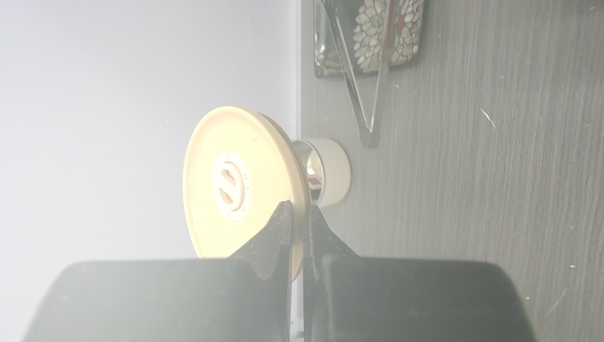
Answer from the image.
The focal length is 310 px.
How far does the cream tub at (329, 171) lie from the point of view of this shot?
45.6 cm
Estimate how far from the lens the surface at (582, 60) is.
26.2 cm
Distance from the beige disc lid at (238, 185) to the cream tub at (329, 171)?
29.3 cm
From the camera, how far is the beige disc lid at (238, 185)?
17.3 cm
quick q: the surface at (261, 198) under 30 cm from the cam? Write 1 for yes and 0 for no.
1
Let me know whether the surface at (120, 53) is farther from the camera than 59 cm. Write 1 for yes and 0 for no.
0
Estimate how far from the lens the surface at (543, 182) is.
29.4 cm
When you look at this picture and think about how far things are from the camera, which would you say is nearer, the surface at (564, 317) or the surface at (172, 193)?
the surface at (564, 317)
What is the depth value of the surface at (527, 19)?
28.9 cm
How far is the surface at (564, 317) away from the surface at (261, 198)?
32.7 cm
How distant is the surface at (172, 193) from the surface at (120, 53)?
21.5 cm
